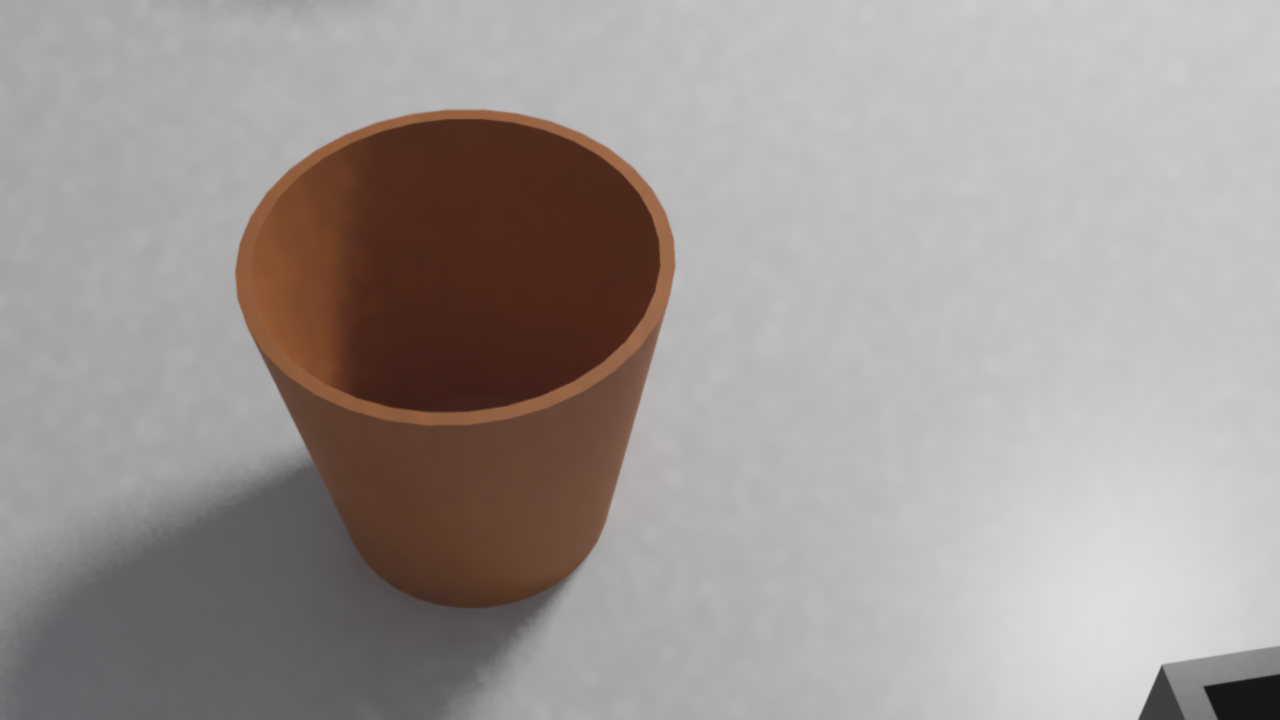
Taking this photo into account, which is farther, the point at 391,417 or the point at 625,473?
the point at 625,473

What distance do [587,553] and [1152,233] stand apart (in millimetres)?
180

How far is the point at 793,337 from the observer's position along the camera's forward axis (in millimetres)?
457

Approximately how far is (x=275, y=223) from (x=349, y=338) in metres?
0.043

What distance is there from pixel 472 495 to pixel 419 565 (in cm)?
3.7

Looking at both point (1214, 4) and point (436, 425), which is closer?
point (436, 425)

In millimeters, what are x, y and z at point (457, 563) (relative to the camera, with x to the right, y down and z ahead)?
(-38, 42, 385)

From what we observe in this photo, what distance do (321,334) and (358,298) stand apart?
0.52 inches

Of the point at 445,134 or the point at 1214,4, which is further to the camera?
the point at 1214,4

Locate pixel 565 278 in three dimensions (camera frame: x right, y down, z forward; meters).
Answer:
(-0.016, -0.018, 0.408)

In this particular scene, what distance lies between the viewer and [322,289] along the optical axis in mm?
395

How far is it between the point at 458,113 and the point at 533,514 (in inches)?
3.43

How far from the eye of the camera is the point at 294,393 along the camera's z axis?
0.348 metres

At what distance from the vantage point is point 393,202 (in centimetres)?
39.8

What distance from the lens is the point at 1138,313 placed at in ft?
1.523

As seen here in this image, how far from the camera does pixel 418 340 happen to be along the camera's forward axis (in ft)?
1.390

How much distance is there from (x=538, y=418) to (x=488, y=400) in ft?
0.323

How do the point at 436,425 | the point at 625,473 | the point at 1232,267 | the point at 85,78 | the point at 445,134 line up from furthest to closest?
the point at 85,78, the point at 1232,267, the point at 625,473, the point at 445,134, the point at 436,425

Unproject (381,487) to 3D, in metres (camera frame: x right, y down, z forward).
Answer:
(-0.051, 0.025, 0.362)

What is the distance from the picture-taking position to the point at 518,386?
43.5 centimetres

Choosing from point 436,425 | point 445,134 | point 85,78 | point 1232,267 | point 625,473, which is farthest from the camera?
point 85,78

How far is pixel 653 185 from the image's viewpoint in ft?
1.615

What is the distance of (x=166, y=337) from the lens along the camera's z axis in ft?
1.491
